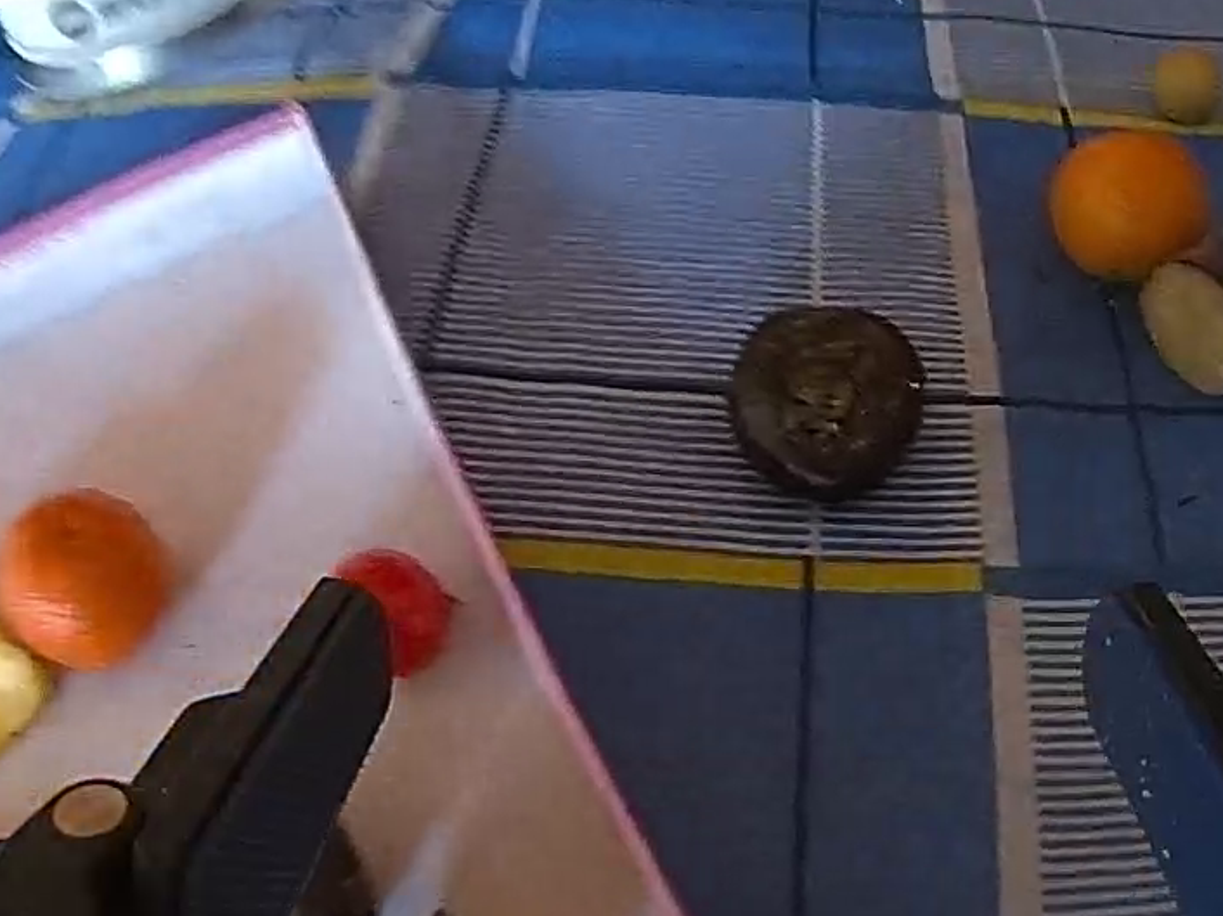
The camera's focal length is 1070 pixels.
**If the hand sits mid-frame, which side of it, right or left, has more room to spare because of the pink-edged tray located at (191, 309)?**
Right.

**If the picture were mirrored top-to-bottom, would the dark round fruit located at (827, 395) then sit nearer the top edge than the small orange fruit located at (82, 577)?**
No.

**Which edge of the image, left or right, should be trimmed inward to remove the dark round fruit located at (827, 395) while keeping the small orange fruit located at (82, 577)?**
Right.

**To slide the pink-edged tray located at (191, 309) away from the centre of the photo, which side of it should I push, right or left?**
Right.

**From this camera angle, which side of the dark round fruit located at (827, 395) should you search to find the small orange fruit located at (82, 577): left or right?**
Left.

